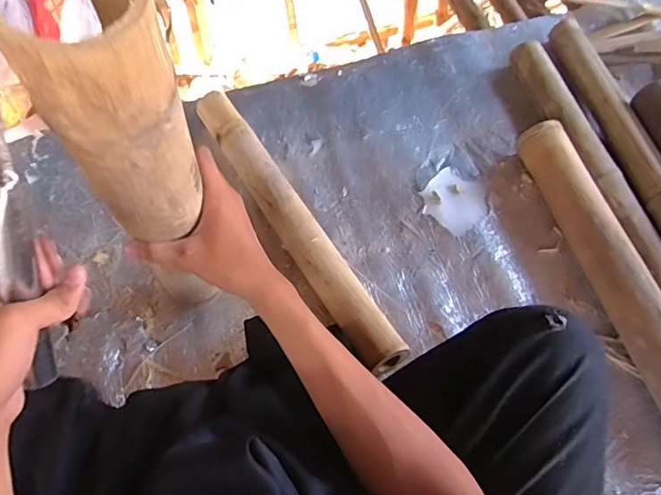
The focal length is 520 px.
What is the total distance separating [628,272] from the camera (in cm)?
67.1

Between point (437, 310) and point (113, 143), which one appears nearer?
point (113, 143)

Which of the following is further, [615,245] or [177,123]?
[615,245]

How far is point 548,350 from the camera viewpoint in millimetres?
486

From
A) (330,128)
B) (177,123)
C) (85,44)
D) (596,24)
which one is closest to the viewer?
(85,44)

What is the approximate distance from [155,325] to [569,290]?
0.574m

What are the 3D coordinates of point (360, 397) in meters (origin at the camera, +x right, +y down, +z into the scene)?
(0.027, 0.135, 0.469)

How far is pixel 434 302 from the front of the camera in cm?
73.5

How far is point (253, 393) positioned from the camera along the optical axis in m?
0.568

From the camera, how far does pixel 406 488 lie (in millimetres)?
436

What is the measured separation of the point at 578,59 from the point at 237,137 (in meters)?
0.595

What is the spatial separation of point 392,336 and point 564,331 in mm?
223

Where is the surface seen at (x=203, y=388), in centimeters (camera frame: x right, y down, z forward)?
(-14.8, 16.3, 59.7)

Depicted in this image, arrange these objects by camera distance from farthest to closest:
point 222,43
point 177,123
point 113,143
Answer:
point 222,43
point 177,123
point 113,143

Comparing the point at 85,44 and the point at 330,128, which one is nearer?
the point at 85,44

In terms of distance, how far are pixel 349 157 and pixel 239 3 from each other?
869mm

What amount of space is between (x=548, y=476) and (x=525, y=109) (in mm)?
617

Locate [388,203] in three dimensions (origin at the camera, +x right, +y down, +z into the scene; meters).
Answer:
(0.089, -0.068, 0.811)

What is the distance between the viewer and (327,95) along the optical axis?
3.012 feet

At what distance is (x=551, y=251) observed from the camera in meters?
0.748

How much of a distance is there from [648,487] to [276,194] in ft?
1.932

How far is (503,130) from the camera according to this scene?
2.891 ft

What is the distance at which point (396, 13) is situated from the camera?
1583 millimetres
